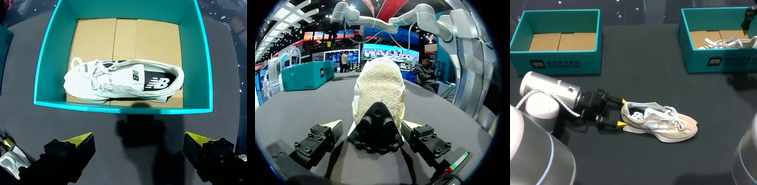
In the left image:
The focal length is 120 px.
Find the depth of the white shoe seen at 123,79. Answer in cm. About 24.9cm.
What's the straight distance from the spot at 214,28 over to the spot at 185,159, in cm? About 50.9cm.
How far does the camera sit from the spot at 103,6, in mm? About 309mm.
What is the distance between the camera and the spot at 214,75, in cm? About 34.4cm.
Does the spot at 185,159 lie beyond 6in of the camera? Yep.
